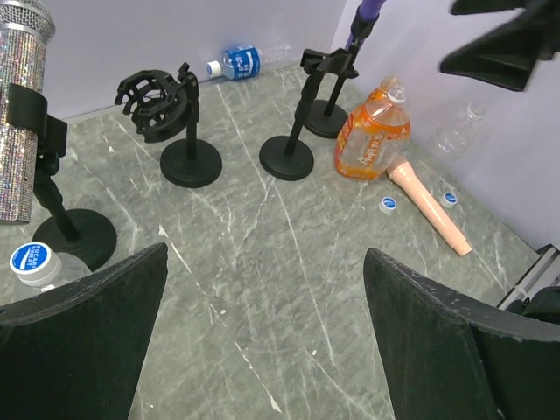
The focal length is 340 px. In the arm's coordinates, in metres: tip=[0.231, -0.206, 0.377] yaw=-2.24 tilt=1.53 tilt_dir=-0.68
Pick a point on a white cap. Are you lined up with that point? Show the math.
White cap: pixel (33, 262)
Where the gripper would land if it went straight down: (211, 392)
Offset right in the image ≈ -0.163 m
Offset up in the image ≈ 0.053 m
Image right, in the arm's axes = (cos(yaw), sin(yaw)) = (cos(-2.24), sin(-2.24)) = (-0.620, -0.784)
Image up, in the arm's axes = (-sin(yaw), cos(yaw)) = (0.784, -0.620)
Move = offset right × image right + offset up × image up = -0.163 × (-0.620, -0.784) + 0.053 × (0.784, -0.620) = (0.143, 0.095) m
New position = tip + move = (0.231, -0.206) + (0.143, 0.095) = (0.374, -0.111) m
Distance to move = √(0.143² + 0.095²) = 0.172 m
Lined up (within 0.02 m)? 0.172 ≥ 0.02, so no
